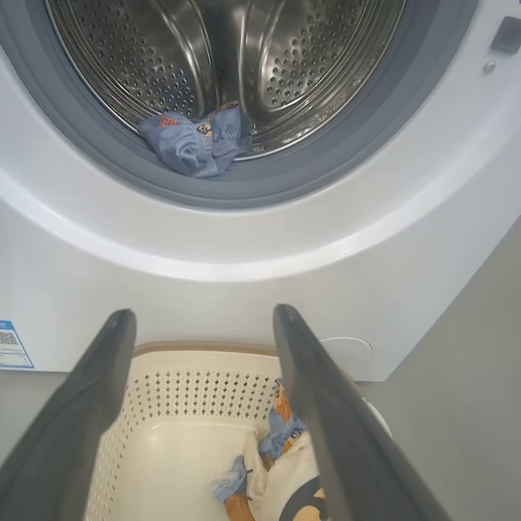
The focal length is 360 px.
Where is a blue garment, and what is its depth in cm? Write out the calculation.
Position in the image: (197, 149)
Edges: (189, 119), (194, 177)
Apparent size = √((194 − 189)² + (177 − 119)²) = 58 px
Real size ≈ 5.4 cm
Distance from the camera = focal length × real size / apparent size = 360 × 5.4 / 58 = 33.5 cm
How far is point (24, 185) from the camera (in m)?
0.315
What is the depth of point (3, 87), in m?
0.262
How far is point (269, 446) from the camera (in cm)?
43.8
